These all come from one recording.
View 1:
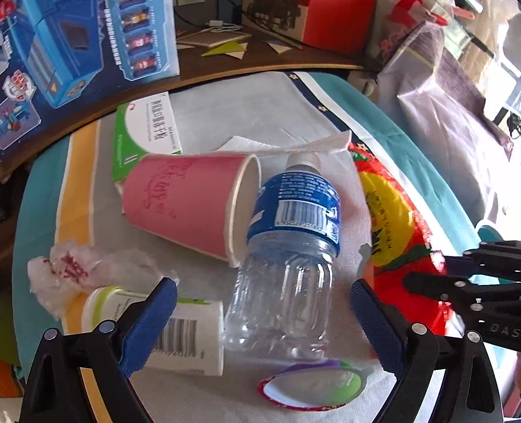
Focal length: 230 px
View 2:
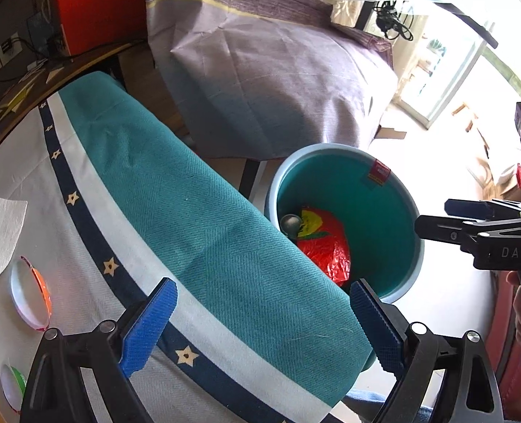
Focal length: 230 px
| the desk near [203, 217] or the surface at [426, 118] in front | The desk near [203, 217] |
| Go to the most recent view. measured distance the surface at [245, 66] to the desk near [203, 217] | 28.9 cm |
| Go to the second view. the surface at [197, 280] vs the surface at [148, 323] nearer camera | The surface at [148, 323] |
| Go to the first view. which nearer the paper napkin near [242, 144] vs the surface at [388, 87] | The paper napkin near [242, 144] |
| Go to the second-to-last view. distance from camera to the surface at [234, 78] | 31.7 cm |
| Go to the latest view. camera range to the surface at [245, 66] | 31.9 cm |
